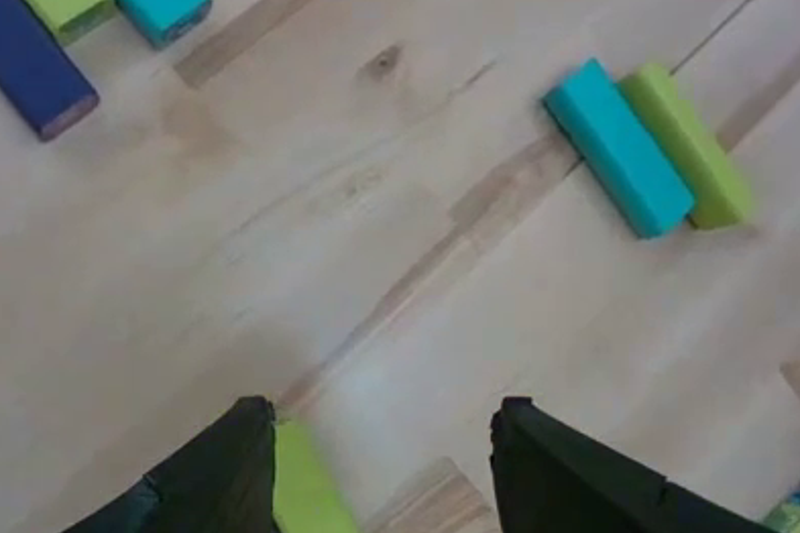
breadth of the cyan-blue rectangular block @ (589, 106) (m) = 0.026
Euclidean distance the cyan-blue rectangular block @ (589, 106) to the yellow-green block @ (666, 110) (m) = 0.031
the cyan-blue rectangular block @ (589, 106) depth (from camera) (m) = 0.264
